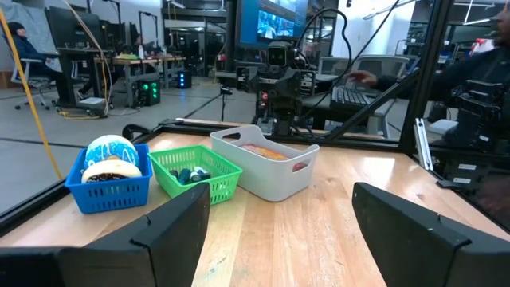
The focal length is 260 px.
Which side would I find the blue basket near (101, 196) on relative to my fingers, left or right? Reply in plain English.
Left, judging by the image.
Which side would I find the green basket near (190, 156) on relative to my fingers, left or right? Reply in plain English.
Left, judging by the image.
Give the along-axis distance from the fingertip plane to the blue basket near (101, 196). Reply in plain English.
Around 23.0 cm forward.
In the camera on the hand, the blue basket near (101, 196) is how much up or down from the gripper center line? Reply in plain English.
Target offset 14.2 cm down.
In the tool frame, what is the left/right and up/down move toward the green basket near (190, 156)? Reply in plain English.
It's 14.8 cm left and 14.4 cm down.
